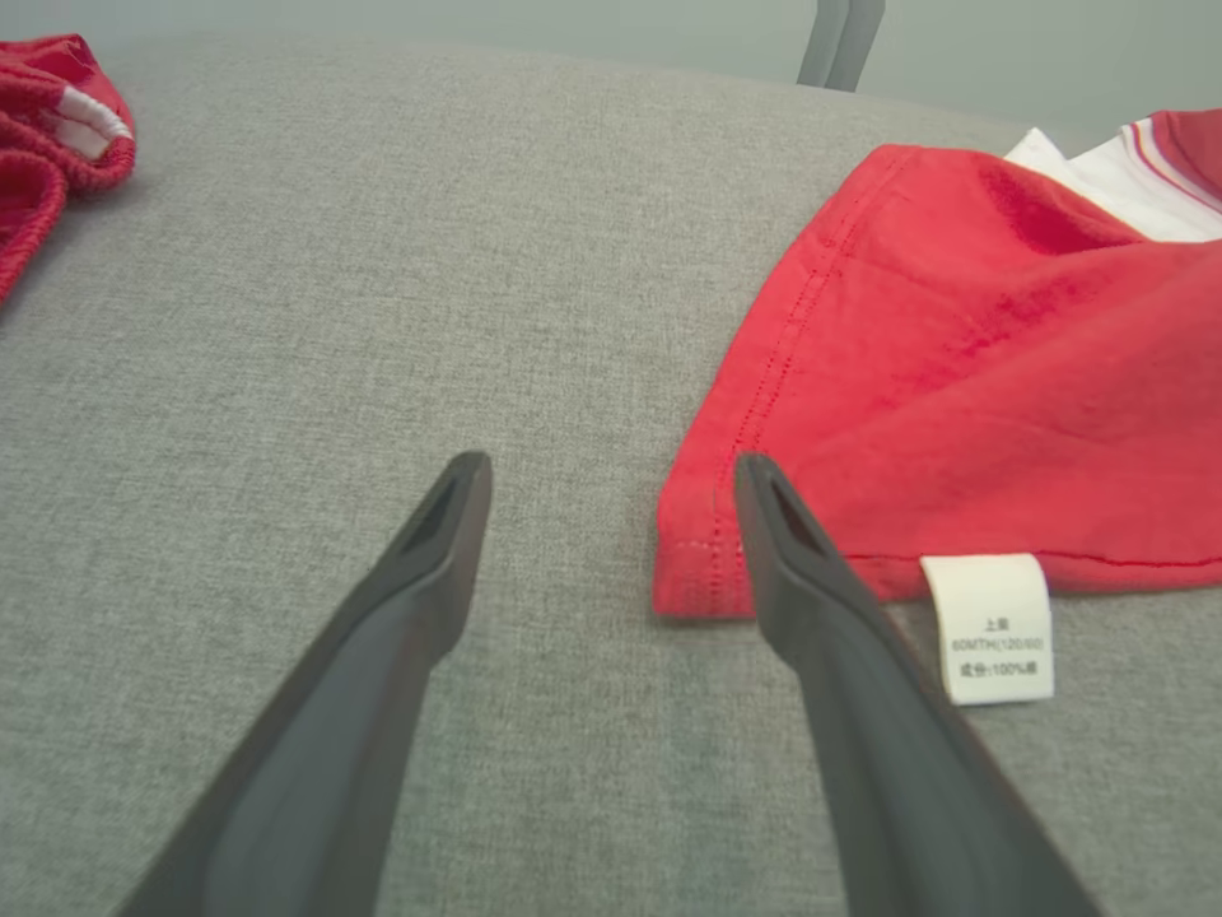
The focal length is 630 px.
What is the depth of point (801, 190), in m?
0.248
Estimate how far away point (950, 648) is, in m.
0.130
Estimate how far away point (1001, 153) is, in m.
0.291
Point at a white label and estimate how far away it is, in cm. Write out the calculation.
Location: (989, 627)
Opposite edges: (982, 555), (1002, 703)
Size in the image = √((1002 - 982)² + (703 - 555)²) = 149 px
True size ≈ 3.1 cm
Distance from the camera = focal length × true size / size in the image = 630 × 3.1 / 149 = 13.1 cm
